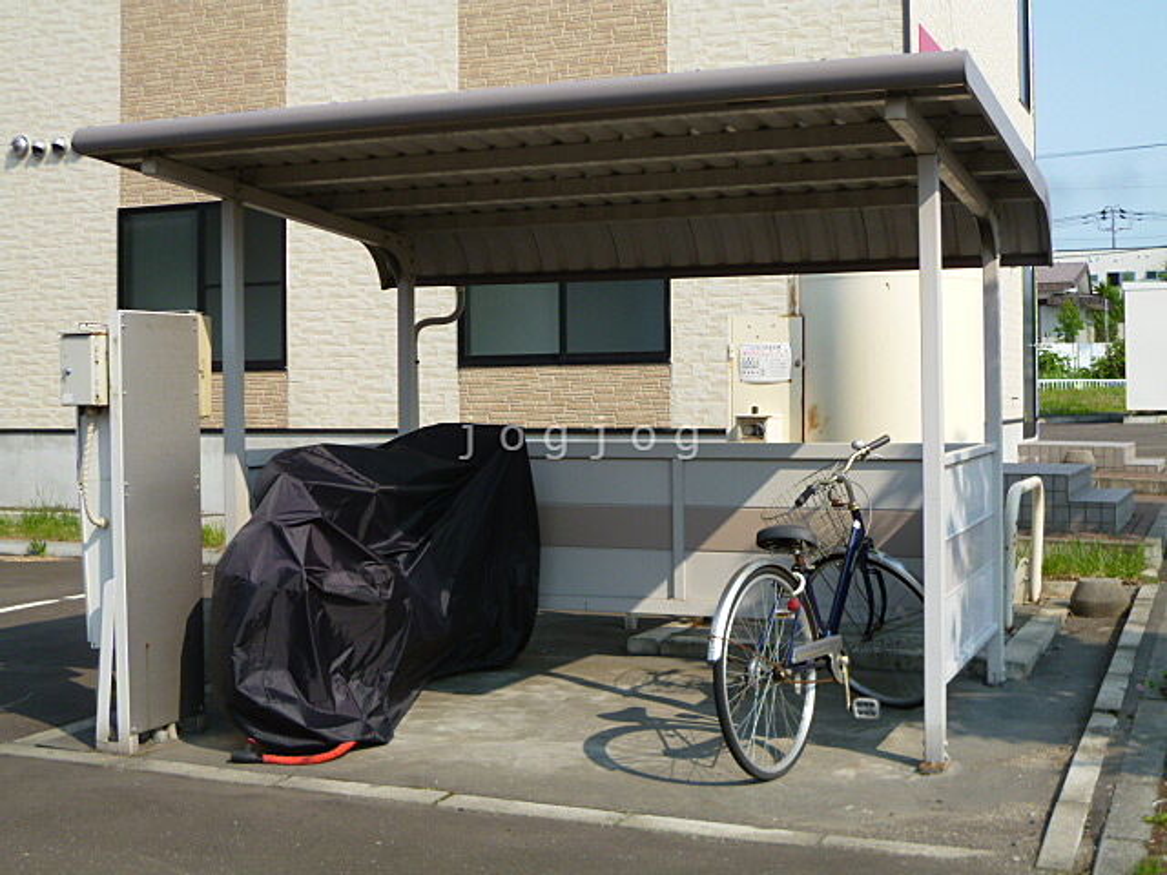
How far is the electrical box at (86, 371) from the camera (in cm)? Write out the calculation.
Endpoints: (83, 324), (84, 407)
Real size ≈ 30.1 cm
Apparent size = √((84 − 83)² + (407 − 324)²) = 83 px
Focal length ≈ 1590 px
Distance = focal length × real size / apparent size = 1590 × 30.1 / 83 = 576.6 cm
